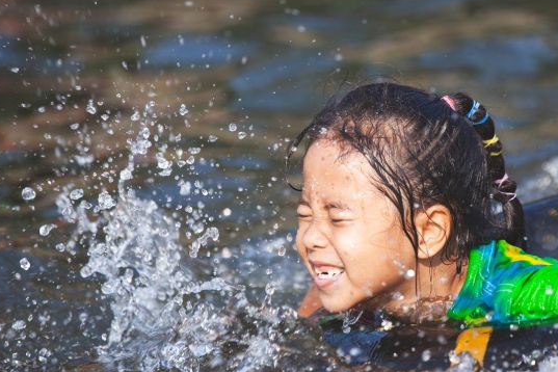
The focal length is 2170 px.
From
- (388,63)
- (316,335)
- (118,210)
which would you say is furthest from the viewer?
(388,63)

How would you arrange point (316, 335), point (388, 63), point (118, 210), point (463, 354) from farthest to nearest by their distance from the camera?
point (388, 63) → point (118, 210) → point (316, 335) → point (463, 354)

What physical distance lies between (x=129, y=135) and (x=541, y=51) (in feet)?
12.6

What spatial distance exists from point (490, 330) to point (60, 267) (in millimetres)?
3156

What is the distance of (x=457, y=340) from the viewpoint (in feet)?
21.4

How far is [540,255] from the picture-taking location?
806 cm

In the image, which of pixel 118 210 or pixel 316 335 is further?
pixel 118 210

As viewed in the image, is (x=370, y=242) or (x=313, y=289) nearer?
(x=370, y=242)

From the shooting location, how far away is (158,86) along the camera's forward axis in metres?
13.5

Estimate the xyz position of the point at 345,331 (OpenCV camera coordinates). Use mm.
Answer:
(221, 486, 7208)

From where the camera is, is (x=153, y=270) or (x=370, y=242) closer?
(x=370, y=242)

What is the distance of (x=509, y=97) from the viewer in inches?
530

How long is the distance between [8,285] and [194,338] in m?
1.38

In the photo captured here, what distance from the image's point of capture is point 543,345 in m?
6.21

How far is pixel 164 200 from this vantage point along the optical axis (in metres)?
10.5

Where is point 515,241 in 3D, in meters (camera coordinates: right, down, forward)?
(0.84, 0.20, 7.64)

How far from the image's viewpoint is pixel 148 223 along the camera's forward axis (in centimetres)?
914

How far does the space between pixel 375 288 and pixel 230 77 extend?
6900 millimetres

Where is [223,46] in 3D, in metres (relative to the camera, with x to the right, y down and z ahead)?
(-0.38, -0.96, 14.88)

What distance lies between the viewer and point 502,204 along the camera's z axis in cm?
749

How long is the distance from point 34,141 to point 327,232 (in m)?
5.20

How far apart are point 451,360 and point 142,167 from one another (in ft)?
15.9

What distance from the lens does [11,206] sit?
1042cm
